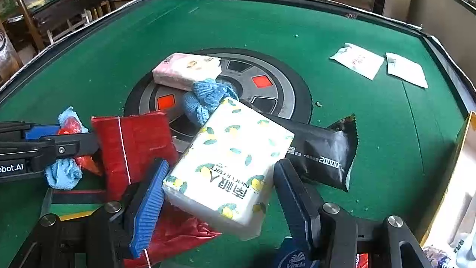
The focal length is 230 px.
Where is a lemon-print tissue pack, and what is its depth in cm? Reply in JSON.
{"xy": [220, 181], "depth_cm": 10.3}
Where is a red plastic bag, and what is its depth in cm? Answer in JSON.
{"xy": [132, 141], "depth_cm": 19.9}
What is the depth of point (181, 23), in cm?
46.9
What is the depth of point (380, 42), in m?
0.371
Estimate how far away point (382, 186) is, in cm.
16.5
